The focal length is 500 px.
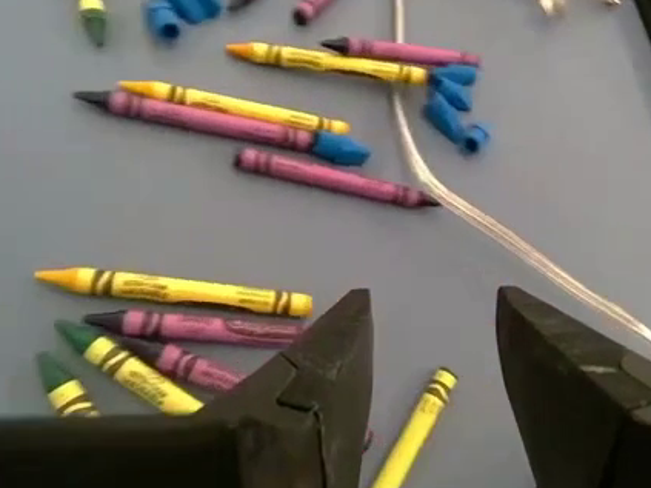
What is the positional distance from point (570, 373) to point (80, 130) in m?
0.191

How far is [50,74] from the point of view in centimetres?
20.2

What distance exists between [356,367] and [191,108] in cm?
15.6

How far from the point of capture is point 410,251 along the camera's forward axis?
216 millimetres

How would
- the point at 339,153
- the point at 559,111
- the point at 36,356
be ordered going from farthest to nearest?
the point at 559,111
the point at 339,153
the point at 36,356

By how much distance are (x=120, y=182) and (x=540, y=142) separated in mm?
204

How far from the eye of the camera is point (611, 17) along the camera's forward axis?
314 mm

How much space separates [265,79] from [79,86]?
0.073 m

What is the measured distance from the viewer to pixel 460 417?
19.7 cm

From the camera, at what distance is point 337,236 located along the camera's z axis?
0.210 meters

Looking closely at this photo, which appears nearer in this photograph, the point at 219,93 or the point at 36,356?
the point at 36,356

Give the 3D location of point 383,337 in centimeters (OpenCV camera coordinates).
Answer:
(2.4, 3.7, 20.0)

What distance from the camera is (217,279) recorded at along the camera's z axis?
0.629 feet

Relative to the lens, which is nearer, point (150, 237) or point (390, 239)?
point (150, 237)

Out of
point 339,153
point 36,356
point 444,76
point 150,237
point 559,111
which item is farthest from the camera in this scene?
point 559,111

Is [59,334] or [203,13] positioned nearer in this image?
[59,334]

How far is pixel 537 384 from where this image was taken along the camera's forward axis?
0.080 metres

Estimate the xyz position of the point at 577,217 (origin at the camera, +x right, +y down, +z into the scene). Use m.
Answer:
(0.131, -0.014, 0.248)

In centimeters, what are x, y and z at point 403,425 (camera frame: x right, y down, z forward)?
(3.0, 6.9, 19.0)

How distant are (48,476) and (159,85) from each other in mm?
188

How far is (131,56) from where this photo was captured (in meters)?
0.213

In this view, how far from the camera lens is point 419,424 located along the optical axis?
0.611 ft

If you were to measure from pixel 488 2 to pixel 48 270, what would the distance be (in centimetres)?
26.4
